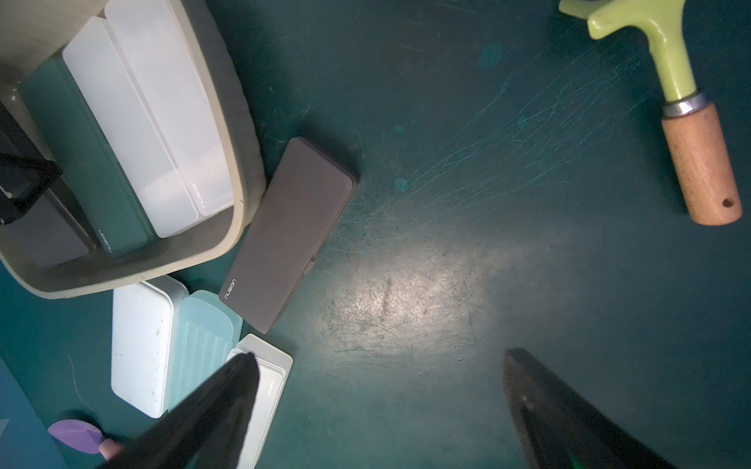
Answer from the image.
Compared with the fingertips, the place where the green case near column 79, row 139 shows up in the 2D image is higher.
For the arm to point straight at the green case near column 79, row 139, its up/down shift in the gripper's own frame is 0.04 m up.
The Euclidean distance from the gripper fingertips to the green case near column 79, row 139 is 0.39 m.
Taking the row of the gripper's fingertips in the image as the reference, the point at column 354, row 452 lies below it.
